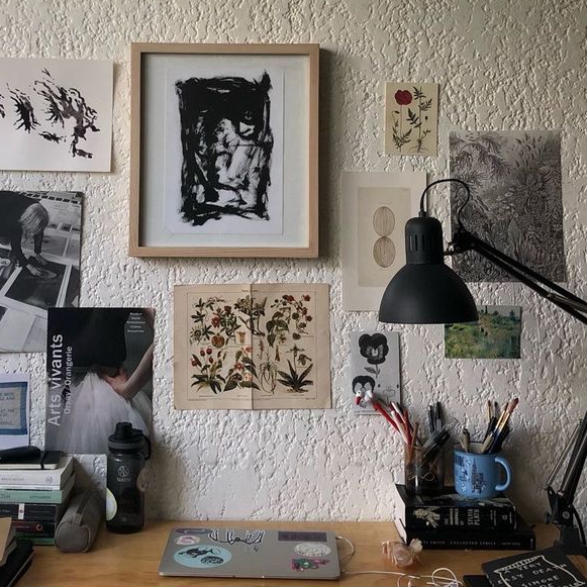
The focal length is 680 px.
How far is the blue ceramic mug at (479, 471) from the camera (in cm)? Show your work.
Edge pixels: (453, 472), (512, 472)
Physical size ≈ 10.2 cm
Size in pixels = 512 − 453 = 59 px
Distance from the camera = focal length × physical size / size in pixels = 680 × 10.2 / 59 = 117.6 cm
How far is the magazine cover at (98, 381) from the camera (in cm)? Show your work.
Edge pixels: (96, 307), (96, 455)
Physical size ≈ 27.2 cm
Size in pixels = 455 − 307 = 148 px
Distance from the camera = focal length × physical size / size in pixels = 680 × 27.2 / 148 = 125.0 cm
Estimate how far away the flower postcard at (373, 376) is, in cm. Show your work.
Edge pixels: (368, 332), (370, 412)
Physical size ≈ 14.8 cm
Size in pixels = √((370 − 368)² + (412 − 332)²) = 80 px
Distance from the camera = focal length × physical size / size in pixels = 680 × 14.8 / 80 = 125.8 cm
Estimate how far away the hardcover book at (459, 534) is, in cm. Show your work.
Edge pixels: (404, 535), (535, 537)
Physical size ≈ 21.5 cm
Size in pixels = √((535 − 404)² + (537 − 535)²) = 131 px
Distance from the camera = focal length × physical size / size in pixels = 680 × 21.5 / 131 = 111.6 cm
